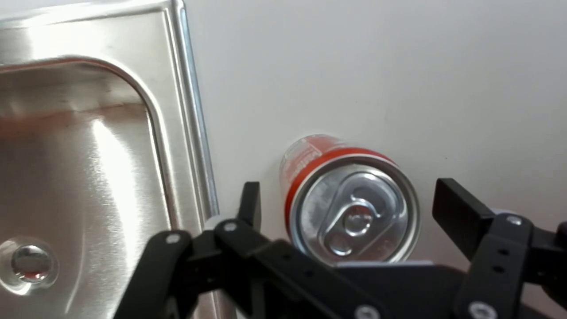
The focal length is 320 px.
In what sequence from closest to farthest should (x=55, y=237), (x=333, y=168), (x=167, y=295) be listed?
(x=167, y=295), (x=333, y=168), (x=55, y=237)

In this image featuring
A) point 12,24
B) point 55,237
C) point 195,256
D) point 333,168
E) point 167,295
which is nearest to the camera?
point 167,295

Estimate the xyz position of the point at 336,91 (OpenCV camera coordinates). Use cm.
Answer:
(3.6, -4.9, 23.0)

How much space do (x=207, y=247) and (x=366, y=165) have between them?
0.076 meters

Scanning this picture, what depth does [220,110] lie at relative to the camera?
0.228 m

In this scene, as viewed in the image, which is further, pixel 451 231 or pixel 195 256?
pixel 451 231

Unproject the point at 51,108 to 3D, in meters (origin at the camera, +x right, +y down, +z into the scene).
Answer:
(-0.163, -0.036, 0.225)

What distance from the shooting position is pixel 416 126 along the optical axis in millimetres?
236

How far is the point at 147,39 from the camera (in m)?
0.212

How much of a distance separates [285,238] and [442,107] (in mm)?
150

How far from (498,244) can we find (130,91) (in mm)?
225

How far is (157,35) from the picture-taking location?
0.696ft

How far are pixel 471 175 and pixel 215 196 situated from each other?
0.191 m

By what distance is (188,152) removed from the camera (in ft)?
0.741

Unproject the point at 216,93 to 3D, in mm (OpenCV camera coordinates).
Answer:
(-48, -47, 226)

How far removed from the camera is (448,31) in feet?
0.742

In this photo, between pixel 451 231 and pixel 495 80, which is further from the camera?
pixel 495 80

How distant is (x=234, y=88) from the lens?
226 millimetres

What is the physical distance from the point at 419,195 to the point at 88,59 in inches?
9.81

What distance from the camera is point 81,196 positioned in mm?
237

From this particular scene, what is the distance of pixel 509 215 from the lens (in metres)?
0.118

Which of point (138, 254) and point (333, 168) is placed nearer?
point (333, 168)

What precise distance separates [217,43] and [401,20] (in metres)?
0.127
